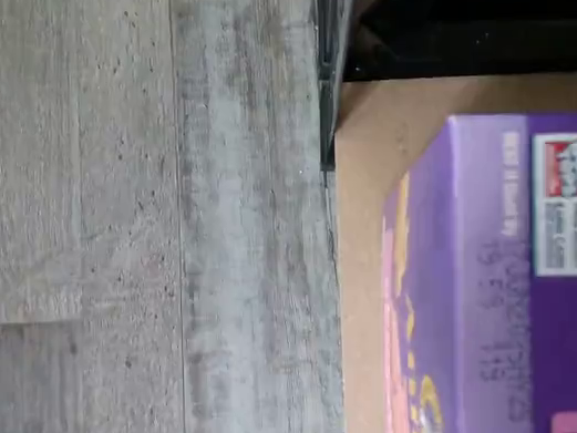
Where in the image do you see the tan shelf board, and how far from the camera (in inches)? (x=362, y=303), 12.5in
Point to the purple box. (x=534, y=303)
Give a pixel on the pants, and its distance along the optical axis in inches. Can't see any pants.
